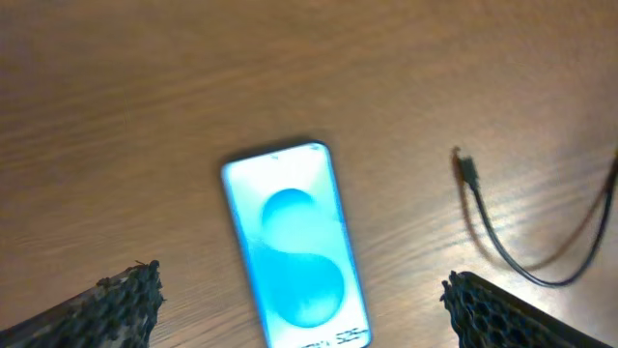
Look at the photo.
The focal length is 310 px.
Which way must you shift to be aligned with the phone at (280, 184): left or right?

left

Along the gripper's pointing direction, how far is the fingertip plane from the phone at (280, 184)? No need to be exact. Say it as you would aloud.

one hundred twenty-five millimetres

